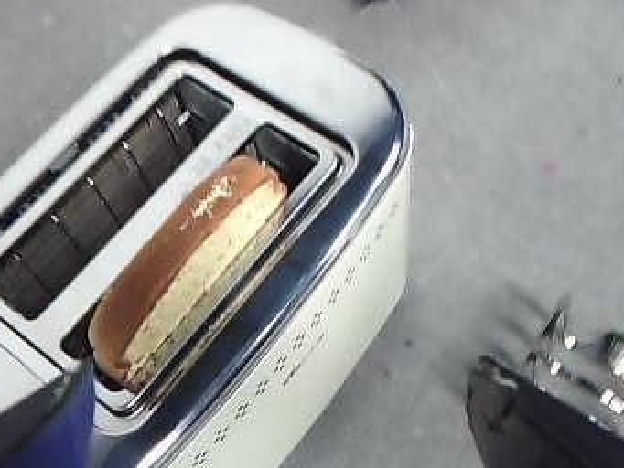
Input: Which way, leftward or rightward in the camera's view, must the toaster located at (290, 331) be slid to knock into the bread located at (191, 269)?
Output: leftward
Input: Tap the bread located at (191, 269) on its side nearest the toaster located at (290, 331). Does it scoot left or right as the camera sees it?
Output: left
